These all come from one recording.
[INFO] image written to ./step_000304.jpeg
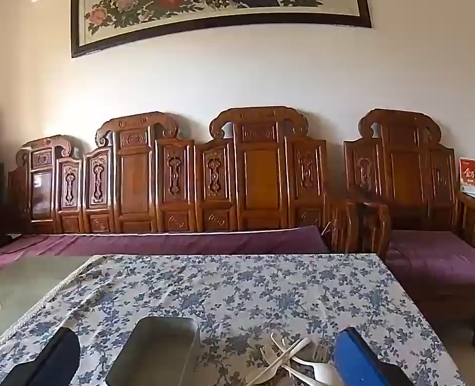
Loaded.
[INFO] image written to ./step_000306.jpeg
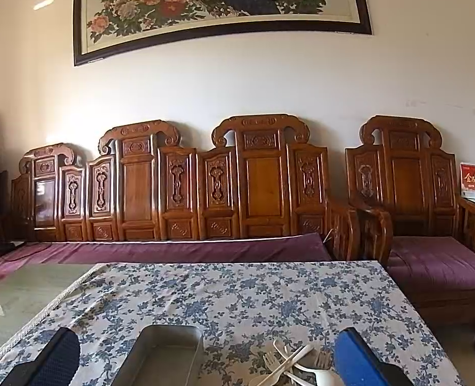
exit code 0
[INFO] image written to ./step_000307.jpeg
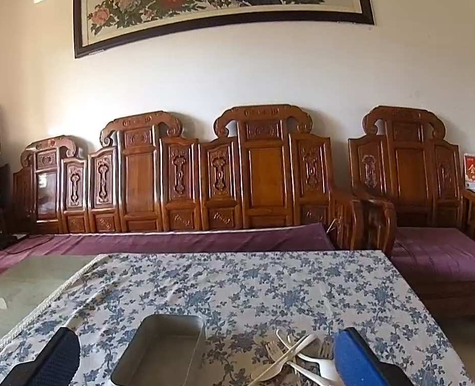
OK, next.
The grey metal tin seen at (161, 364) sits 0.49 meters from the camera.
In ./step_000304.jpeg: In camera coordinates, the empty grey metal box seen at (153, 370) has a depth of 0.48 meters.
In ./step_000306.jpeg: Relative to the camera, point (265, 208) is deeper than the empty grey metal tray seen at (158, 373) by 1.16 meters.
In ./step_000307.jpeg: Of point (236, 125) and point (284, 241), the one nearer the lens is point (284, 241).
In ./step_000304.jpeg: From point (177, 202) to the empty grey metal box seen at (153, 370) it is 1.26 meters.
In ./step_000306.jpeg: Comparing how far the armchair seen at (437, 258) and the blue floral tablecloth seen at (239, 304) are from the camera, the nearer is the blue floral tablecloth.
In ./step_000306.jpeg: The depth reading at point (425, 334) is 0.55 meters.
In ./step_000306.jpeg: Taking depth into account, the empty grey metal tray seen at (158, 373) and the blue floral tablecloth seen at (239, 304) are 0.30 meters apart.
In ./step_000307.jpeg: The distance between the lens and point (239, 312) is 0.66 meters.
